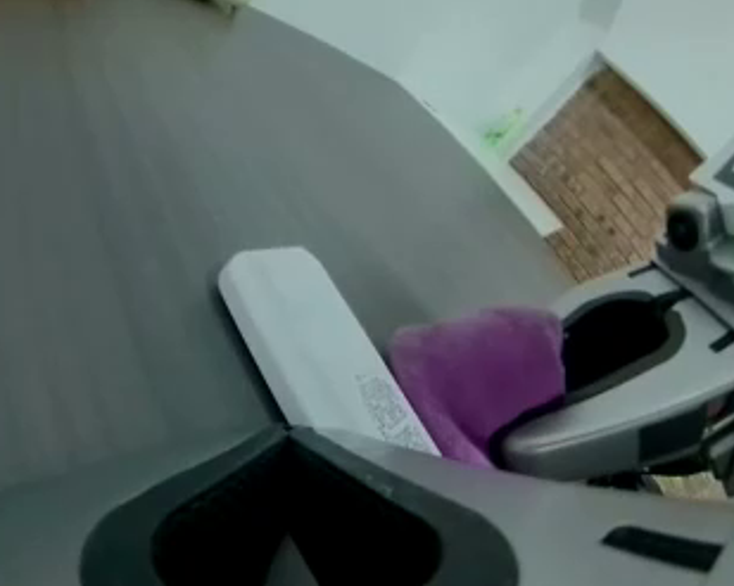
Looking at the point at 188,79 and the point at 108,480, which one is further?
the point at 188,79

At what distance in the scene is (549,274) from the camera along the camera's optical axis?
1.978 ft

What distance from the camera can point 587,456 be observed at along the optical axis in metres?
0.118

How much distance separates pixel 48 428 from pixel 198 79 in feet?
0.824

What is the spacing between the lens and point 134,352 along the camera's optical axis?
93mm

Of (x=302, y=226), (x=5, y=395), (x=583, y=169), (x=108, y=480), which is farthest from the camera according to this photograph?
(x=583, y=169)

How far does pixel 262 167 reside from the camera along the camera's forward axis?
0.202m

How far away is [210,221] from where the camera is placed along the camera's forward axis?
5.74 inches

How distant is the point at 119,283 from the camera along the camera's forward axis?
10.0 cm

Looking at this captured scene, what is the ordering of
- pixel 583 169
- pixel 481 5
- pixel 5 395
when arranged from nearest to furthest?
pixel 5 395, pixel 481 5, pixel 583 169

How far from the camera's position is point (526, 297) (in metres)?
0.414

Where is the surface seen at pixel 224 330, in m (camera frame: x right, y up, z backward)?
(-0.051, -0.015, -0.123)

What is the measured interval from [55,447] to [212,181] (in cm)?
13.9

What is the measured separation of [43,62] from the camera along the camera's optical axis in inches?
4.70

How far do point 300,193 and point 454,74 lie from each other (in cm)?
110.0

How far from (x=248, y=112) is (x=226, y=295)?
0.176 meters

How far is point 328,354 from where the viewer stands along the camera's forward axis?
0.134 m

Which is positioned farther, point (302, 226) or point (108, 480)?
point (302, 226)

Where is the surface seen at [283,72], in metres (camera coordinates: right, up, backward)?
(-0.084, 0.249, -0.350)

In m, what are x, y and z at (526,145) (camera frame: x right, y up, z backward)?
(0.787, 0.682, -1.637)

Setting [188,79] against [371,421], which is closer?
[371,421]

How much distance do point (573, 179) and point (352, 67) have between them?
4.434 ft

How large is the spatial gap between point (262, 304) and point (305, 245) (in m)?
0.064
